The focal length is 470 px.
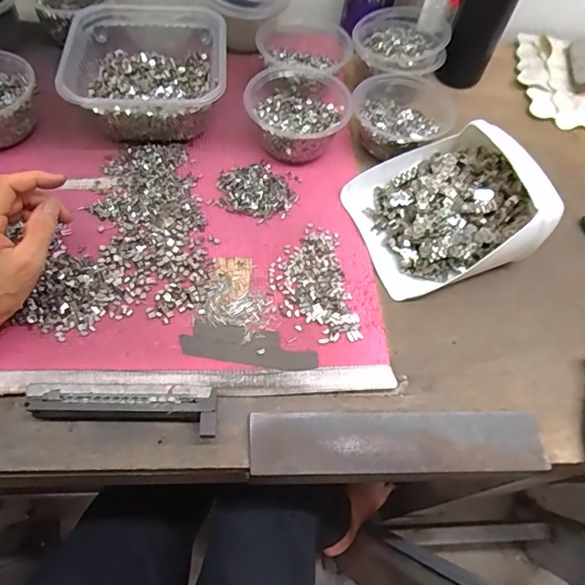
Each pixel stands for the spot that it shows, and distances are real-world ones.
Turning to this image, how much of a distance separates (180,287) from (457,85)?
47.8 centimetres

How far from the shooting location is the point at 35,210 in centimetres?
38.2

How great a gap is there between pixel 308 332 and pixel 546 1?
0.633 m

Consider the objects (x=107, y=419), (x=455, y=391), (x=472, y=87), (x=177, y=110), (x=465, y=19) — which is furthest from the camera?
(x=472, y=87)

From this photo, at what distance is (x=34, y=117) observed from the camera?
1.622 ft

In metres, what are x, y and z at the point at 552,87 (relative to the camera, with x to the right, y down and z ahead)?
(0.357, -0.283, 0.651)

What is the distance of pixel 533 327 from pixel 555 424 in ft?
0.312

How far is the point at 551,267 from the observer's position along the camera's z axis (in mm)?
512

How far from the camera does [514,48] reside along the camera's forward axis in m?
0.706

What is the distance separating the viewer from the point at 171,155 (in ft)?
1.693

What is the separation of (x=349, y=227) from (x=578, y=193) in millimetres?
290

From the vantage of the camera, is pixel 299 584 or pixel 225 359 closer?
pixel 225 359

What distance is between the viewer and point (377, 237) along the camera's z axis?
19.59 inches

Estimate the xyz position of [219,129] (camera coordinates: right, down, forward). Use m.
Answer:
(-0.086, -0.192, 0.543)

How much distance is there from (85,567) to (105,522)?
0.051 m

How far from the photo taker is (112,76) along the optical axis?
543 millimetres

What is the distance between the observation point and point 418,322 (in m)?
0.462

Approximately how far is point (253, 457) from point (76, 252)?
0.259 meters

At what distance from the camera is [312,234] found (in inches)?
19.16

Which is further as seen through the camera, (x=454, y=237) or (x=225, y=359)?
(x=454, y=237)

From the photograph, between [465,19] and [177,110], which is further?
[465,19]

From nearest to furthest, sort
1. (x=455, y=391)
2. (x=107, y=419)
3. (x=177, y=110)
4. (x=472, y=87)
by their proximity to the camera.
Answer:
(x=107, y=419), (x=455, y=391), (x=177, y=110), (x=472, y=87)

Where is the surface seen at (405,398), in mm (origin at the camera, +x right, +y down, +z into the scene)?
(100, 93, 423)
